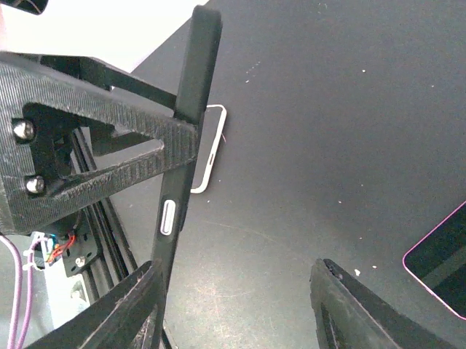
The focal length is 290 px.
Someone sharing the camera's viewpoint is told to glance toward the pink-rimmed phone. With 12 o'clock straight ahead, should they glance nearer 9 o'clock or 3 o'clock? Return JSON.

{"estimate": "3 o'clock"}

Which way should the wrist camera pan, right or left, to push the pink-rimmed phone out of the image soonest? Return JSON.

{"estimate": "left"}

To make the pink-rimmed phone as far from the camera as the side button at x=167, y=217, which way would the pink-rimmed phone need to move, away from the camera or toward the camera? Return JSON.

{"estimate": "toward the camera"}

